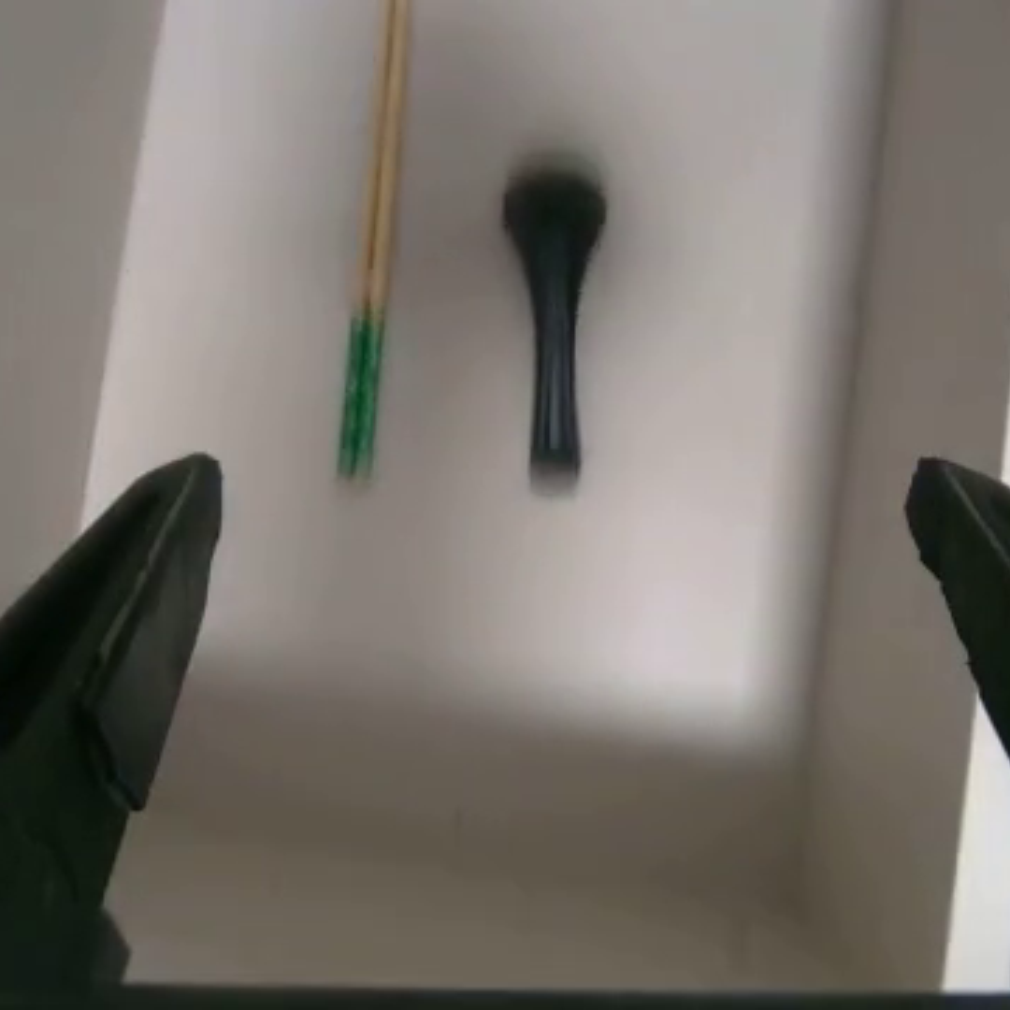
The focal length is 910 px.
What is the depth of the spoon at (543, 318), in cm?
40.3
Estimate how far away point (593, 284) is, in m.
0.408
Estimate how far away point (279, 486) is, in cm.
41.6
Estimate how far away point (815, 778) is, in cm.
39.7
